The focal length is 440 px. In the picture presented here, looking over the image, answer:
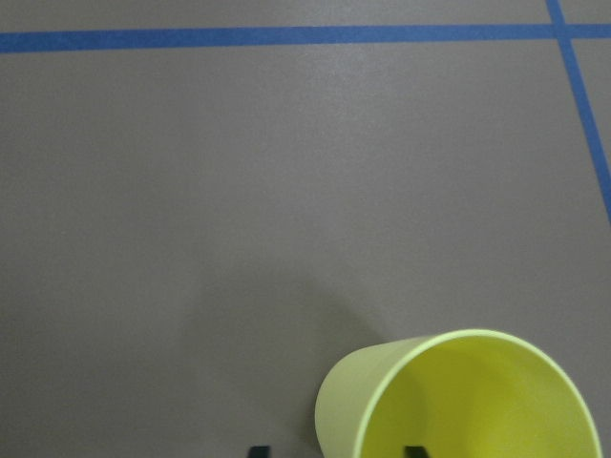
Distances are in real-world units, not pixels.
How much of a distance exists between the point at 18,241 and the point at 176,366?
0.082 metres

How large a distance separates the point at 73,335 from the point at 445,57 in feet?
0.759

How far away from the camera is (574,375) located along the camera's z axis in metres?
0.229

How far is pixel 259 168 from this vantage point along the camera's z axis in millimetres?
211

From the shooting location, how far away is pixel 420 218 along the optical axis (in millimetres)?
225

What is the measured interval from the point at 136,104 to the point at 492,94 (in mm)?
189

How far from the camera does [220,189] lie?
0.671ft

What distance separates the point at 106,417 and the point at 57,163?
0.108 m

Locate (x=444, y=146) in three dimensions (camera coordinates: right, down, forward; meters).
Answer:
(0.074, -0.045, 0.236)

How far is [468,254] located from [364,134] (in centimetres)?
8.1

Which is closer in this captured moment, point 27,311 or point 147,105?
point 27,311

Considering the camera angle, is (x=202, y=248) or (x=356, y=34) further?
(x=356, y=34)

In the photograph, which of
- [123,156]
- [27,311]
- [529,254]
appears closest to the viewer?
[27,311]

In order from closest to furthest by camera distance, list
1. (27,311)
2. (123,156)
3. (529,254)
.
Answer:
(27,311) < (123,156) < (529,254)

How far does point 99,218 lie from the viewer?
0.624 feet

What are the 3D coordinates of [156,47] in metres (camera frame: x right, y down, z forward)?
(-0.071, -0.088, 0.211)

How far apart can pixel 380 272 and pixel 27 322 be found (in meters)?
0.153

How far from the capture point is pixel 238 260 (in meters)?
0.201

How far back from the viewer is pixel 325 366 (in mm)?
200

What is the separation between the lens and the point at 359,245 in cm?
21.5

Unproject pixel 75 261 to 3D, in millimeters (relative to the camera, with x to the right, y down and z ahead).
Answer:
(-96, 13, 185)

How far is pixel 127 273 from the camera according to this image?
189mm
